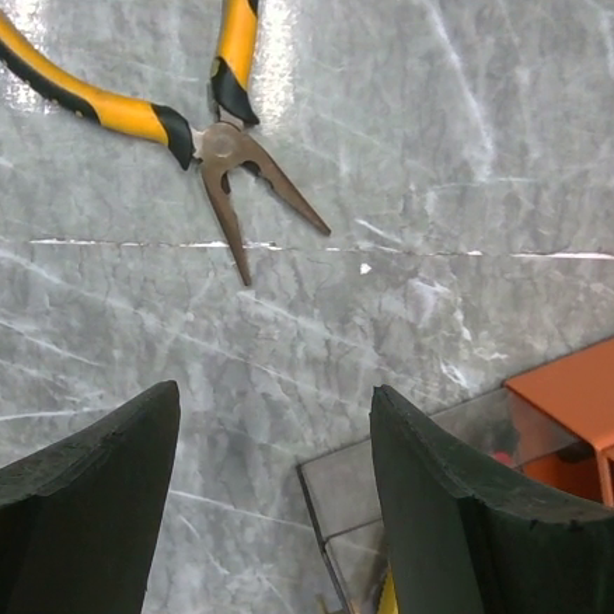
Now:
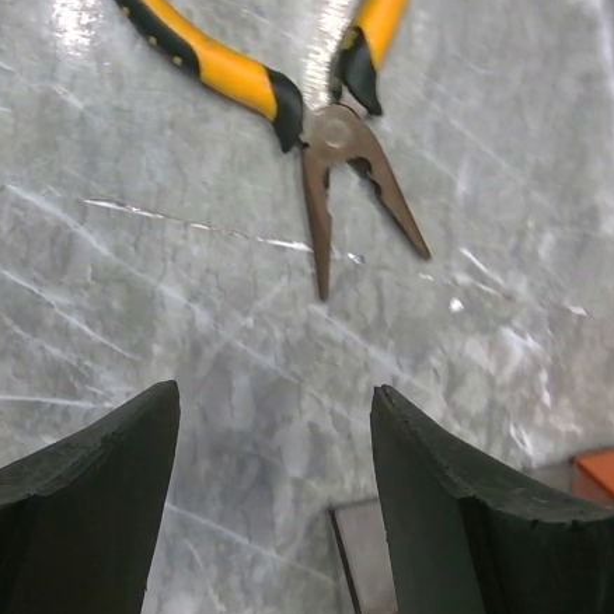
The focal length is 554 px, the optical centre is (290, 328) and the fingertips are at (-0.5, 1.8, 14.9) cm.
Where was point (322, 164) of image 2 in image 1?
[218, 173]
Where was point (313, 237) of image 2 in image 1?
[226, 235]
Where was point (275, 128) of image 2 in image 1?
[172, 151]
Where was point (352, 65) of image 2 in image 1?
[222, 87]
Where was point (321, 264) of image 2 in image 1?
[239, 256]
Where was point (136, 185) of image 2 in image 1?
[70, 221]
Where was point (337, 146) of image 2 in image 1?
[225, 156]
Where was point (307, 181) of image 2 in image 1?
[209, 189]
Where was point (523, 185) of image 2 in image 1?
[397, 156]
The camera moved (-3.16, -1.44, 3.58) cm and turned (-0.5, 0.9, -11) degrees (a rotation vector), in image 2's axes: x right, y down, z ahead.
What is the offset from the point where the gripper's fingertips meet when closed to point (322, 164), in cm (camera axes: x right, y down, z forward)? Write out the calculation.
Match in image 1: (218, 173)
Lens distortion: small
Corrected for the turn = (218, 173) rotated by (0.5, -0.9, 11) degrees = (241, 156)
Disparity in x = 241 - 322 = -81 px
Pixels from centre = 241 - 290 = -49 px
Depth = (focal length * move right - pixels from centre * move ahead) / disparity = (554 * (-3.16) - (-49) * 3.58) / (-81) = (-1750.64 - (-175.42)) / (-81) = -1575.22 / (-81) = 19.4 cm
Right of the camera = (x - centre x) * depth / focal length = (322 - 290) * 19.4 / 554 = 1.1 cm
Down from the camera = (y - centre y) * depth / focal length = (164 - 328) * 19.4 / 554 = -5.7 cm
Offset = (right, down, depth) - fingertips = (1.1, -5.7, 19.4) - (-0.5, 1.8, 14.9) = (1.6, -7.5, 4.5) cm
Between the fingers? no
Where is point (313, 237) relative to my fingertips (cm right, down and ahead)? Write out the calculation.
Match in image 1: (226, 235)
Lens distortion: small
Corrected for the turn = (226, 235) rotated by (0.5, -0.9, 11) degrees = (237, 219)
Disparity in x = 237 - 313 = -76 px
Pixels from centre = 237 - 290 = -53 px
Depth = (focal length * move right - pixels from centre * move ahead) / disparity = (554 * (-3.16) - (-53) * 3.58) / (-76) = (-1750.64 - (-189.74)) / (-76) = -1560.9 / (-76) = 20.5 cm
Right of the camera = (x - centre x) * depth / focal length = (313 - 290) * 20.5 / 554 = 0.9 cm
Down from the camera = (y - centre y) * depth / focal length = (237 - 328) * 20.5 / 554 = -3.4 cm
Offset = (right, down, depth) - fingertips = (0.9, -3.4, 20.5) - (-0.5, 1.8, 14.9) = (1.4, -5.2, 5.6) cm
Between the fingers? no
